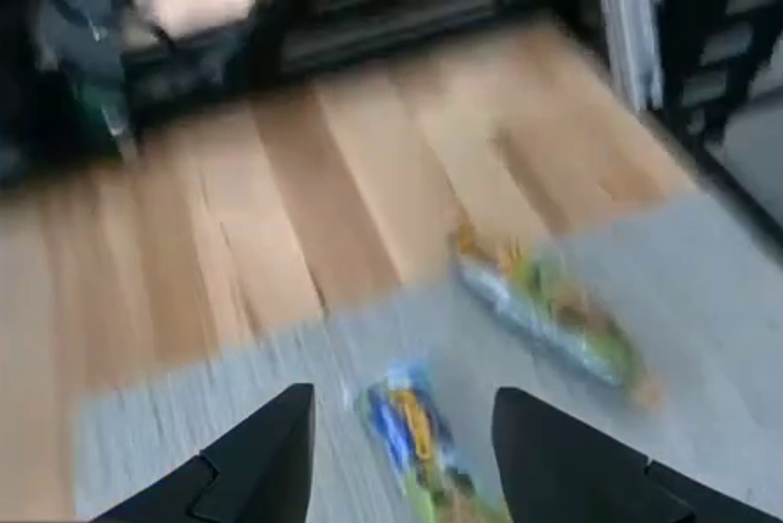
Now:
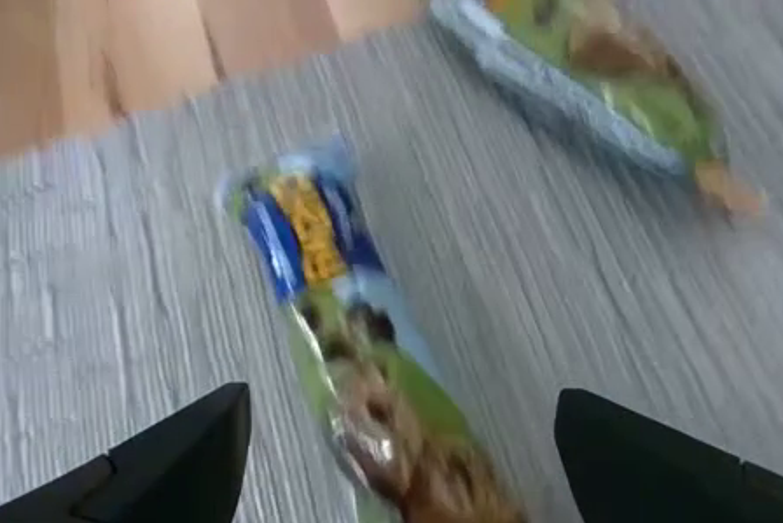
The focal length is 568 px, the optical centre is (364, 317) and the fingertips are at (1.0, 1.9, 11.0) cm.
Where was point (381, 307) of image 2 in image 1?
[464, 471]
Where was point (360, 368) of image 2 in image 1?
[456, 509]
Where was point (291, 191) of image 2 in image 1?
[399, 397]
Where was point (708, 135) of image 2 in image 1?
[635, 366]
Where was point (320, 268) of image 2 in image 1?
[426, 449]
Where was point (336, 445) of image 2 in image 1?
out of view
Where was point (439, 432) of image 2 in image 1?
out of view
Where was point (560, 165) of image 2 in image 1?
[550, 376]
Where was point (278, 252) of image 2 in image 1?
[398, 439]
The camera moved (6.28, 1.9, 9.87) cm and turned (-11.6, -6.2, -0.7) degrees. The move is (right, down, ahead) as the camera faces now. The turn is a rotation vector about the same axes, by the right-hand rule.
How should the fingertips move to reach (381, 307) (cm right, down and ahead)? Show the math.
Same point in image 1: (464, 471)
Lens distortion: small
Without the rotation = (464, 471) rotated by (11.6, 6.2, 0.7) degrees = (523, 356)
Shift in x = 523 − 381 = 142 px
Pixels from centre = 523 − 364 = 159 px
Depth = (focal length × move right − pixels from centre × move ahead) ÷ shift = (568 × 6.28 − 159 × 9.87) ÷ 142 = (3567.04 − 1569.33) ÷ 142 = 1997.71 ÷ 142 = 14.1 cm
Right of the camera = (x − centre x) × depth ÷ focal length = (381 − 364) × 14.1 ÷ 568 = 0.4 cm
Down from the camera = (y − centre y) × depth ÷ focal length = (307 − 317) × 14.1 ÷ 568 = -0.2 cm
Offset = (right, down, depth) − fingertips = (0.4, -0.2, 14.1) − (1.0, 1.9, 11.0) = (-0.6, -2.1, 3.1) cm
Is that point where the fingertips would close? no
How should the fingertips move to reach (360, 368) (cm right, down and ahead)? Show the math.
Same point in image 1: (456, 509)
Lens distortion: small
Without the rotation = (456, 509) rotated by (11.6, 6.2, 0.7) degrees = (513, 392)
Shift in x = 513 − 360 = 153 px
Pixels from centre = 513 − 364 = 149 px
Depth = (focal length × move right − pixels from centre × move ahead) ÷ shift = (568 × 6.28 − 149 × 9.87) ÷ 153 = (3567.04 − 1470.63) ÷ 153 = 2096.41 ÷ 153 = 13.7 cm
Right of the camera = (x − centre x) × depth ÷ focal length = (360 − 364) × 13.7 ÷ 568 = -0.1 cm
Down from the camera = (y − centre y) × depth ÷ focal length = (368 − 317) × 13.7 ÷ 568 = 1.2 cm
Offset = (right, down, depth) − fingertips = (-0.1, 1.2, 13.7) − (1.0, 1.9, 11.0) = (-1.1, -0.7, 2.7) cm
Is that point where the fingertips would close? no
